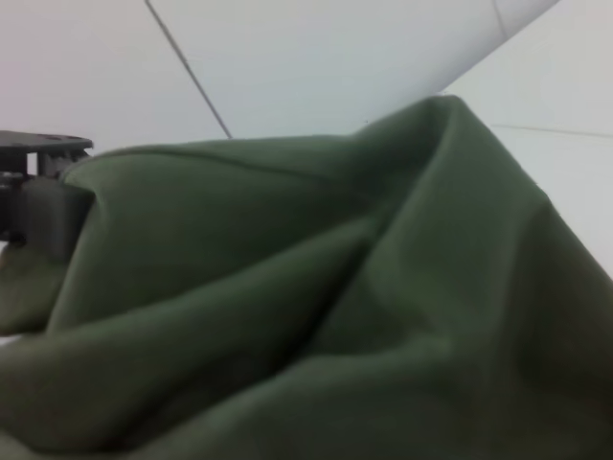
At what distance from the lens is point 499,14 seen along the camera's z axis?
78.2 centimetres

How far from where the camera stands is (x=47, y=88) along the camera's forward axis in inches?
21.75

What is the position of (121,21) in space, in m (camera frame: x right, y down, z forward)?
(-0.185, -0.205, 0.568)

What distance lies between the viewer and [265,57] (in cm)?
64.6

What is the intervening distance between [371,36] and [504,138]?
0.23 m

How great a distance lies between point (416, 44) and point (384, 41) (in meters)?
0.05

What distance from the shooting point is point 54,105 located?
559 millimetres

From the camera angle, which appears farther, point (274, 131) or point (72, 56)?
point (274, 131)

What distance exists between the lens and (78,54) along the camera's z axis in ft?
1.83

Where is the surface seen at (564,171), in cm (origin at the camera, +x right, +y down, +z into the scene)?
(20.1, -5.0, 46.7)

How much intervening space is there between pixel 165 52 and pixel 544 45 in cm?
43.6

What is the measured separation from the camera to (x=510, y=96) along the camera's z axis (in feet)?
2.06

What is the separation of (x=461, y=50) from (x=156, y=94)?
403mm

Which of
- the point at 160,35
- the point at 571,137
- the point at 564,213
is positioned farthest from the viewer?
the point at 160,35

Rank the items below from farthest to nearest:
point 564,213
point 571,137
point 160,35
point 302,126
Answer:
point 302,126 > point 160,35 > point 571,137 > point 564,213

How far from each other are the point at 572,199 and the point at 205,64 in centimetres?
38.8

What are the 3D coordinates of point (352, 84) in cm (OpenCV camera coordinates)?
(4.9, -18.0, 70.4)

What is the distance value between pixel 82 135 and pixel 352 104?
313 millimetres

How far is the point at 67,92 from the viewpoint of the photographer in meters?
0.56

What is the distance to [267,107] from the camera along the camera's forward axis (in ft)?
2.17

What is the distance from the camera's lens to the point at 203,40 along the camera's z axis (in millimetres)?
610

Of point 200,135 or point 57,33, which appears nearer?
point 57,33

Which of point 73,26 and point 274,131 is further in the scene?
point 274,131
